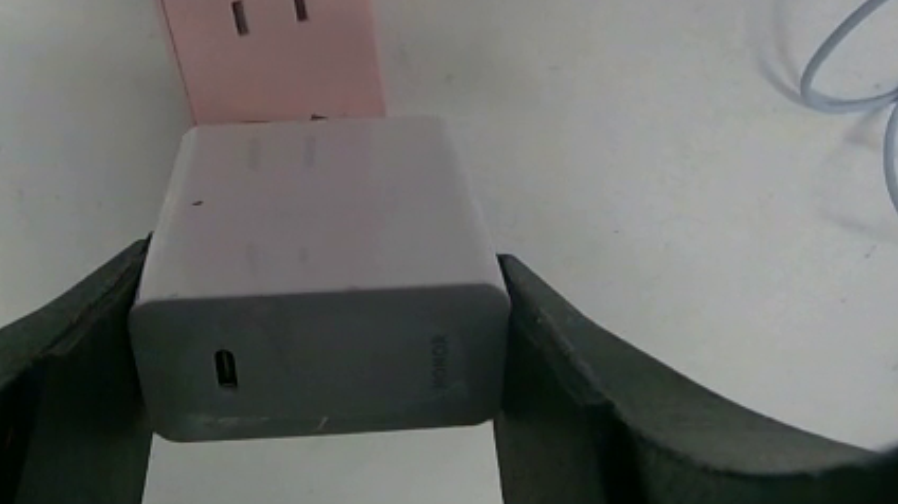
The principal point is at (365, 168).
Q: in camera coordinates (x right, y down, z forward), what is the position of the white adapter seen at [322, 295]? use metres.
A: [-0.006, 0.017, 0.115]
